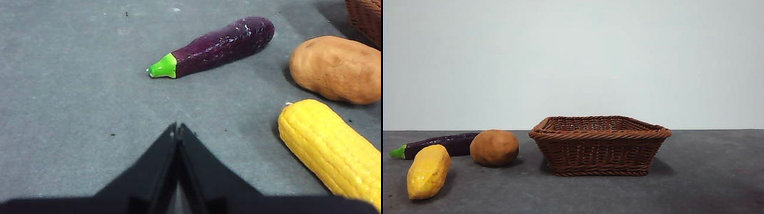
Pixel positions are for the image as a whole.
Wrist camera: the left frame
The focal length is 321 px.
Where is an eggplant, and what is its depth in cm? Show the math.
Location: (218, 46)
Endpoints: (204, 35), (218, 66)
Span in pixels = sqrt((218 - 204)^2 + (66 - 35)^2) = 34 px
Actual span: about 3.9 cm
Distance = focal length * actual span / span in pixels = 321 * 3.9 / 34 = 36.8 cm
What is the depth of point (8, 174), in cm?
24.7
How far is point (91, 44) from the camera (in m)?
0.41
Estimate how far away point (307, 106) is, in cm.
25.8
